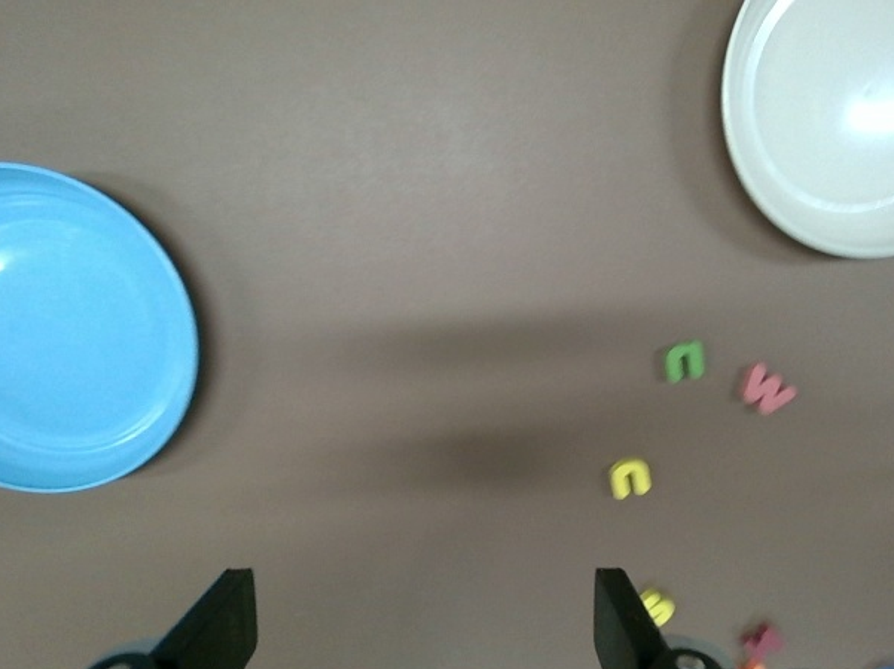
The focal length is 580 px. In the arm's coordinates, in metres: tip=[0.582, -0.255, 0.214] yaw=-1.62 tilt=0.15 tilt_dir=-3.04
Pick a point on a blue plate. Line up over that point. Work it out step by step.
Blue plate: at (89, 330)
Going straight down, the gripper lands at: (438, 378)
Offset right in the image ≈ -0.217 m
Offset up in the image ≈ 0.037 m
Image right, in the arm's axes = (cos(yaw), sin(yaw)) = (cos(-1.62), sin(-1.62)) = (-0.049, -0.999)
Image up, in the arm's axes = (-sin(yaw), cos(yaw)) = (0.999, -0.049)
Move = offset right * image right + offset up * image up = -0.217 * (-0.049, -0.999) + 0.037 * (0.999, -0.049) = (0.048, 0.215) m
Target = tip + move = (0.582, -0.255) + (0.048, 0.215) = (0.630, -0.040) m
Length of the move = sqrt(0.048^2 + 0.215^2) = 0.220 m
Lined up to begin with (within 0.02 m)? 0.220 >= 0.02, so no
